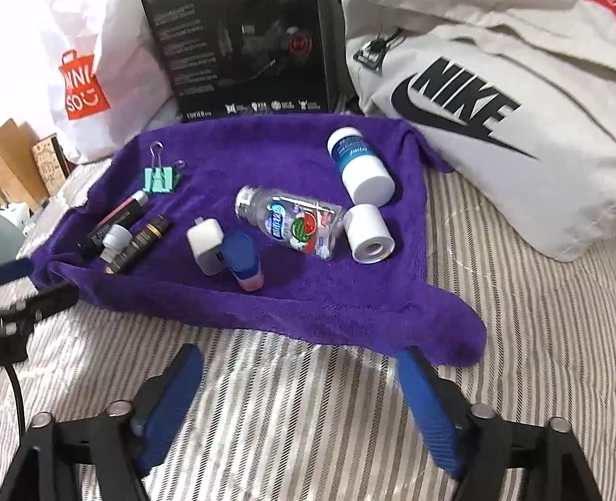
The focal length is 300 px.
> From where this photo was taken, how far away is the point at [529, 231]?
Looks like 19.6 cm.
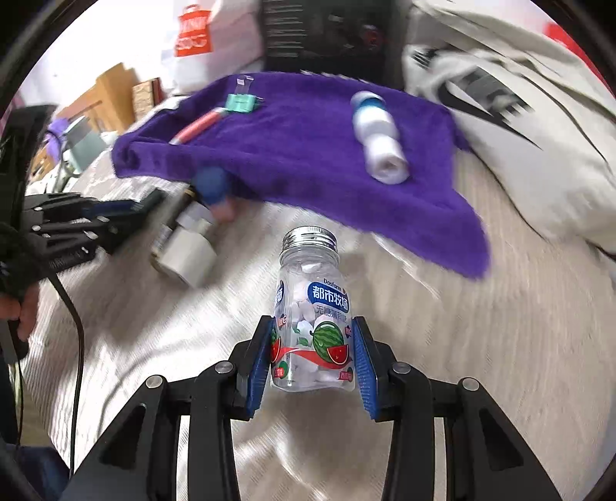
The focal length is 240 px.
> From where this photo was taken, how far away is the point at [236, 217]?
Looks like 17.4 cm.
